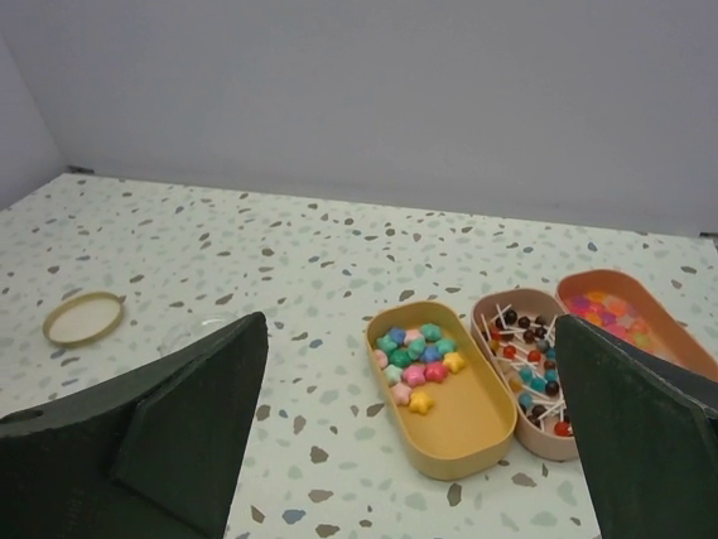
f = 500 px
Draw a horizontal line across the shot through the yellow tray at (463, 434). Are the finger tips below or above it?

Above.

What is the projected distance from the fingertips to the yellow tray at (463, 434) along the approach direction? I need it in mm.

94 millimeters.

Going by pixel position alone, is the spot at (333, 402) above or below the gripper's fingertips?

Below.

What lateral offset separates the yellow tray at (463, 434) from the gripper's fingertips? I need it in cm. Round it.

Right 5 centimeters.

